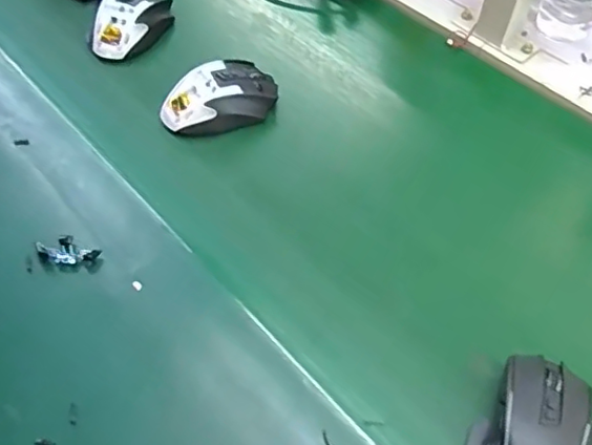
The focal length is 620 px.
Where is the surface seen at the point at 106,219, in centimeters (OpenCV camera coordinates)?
(-16.1, -0.5, 52.7)

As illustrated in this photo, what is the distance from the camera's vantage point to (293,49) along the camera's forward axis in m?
0.69

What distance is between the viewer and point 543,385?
43.1cm

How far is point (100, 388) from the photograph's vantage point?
0.45 m

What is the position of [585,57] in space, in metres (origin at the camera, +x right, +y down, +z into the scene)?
(0.320, -0.186, 0.685)

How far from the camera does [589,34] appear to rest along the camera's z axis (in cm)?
71.2

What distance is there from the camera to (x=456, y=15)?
28.38 inches

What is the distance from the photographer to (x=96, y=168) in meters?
0.56

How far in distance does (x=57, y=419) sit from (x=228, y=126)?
0.986ft

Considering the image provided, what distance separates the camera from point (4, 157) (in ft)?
1.85

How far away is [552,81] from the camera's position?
659mm

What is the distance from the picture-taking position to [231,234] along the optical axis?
2.067 ft

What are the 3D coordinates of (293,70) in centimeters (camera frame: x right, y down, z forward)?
(-0.3, -16.8, 66.7)

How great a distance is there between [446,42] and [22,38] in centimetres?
53.0
